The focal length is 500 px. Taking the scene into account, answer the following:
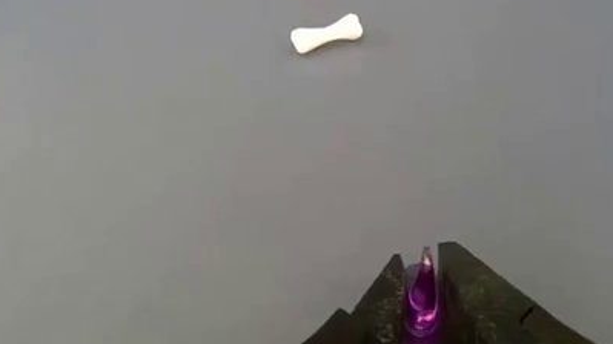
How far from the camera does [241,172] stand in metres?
0.146

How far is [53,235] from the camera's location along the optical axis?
0.467ft

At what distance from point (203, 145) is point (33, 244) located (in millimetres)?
53

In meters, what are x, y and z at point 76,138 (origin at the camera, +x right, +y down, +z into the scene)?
(-0.073, -0.010, 0.166)

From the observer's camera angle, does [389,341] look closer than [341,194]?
Yes

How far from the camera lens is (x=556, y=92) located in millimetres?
145

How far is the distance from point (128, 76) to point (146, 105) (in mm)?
20

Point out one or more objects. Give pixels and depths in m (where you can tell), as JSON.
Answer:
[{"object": "white bone", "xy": [324, 36]}, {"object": "purple trinket", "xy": [424, 304], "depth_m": 0.090}]

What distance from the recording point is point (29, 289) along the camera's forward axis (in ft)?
0.434

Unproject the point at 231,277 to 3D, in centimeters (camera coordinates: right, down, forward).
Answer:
(-1.8, 2.6, 12.5)

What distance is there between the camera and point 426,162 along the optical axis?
137mm

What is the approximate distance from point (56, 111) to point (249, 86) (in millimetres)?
66

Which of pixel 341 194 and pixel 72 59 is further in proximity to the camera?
pixel 72 59

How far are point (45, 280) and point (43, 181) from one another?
1.39 inches

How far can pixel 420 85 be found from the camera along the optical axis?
157mm

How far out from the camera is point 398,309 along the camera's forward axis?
73 millimetres

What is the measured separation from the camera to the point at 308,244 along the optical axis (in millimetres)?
127
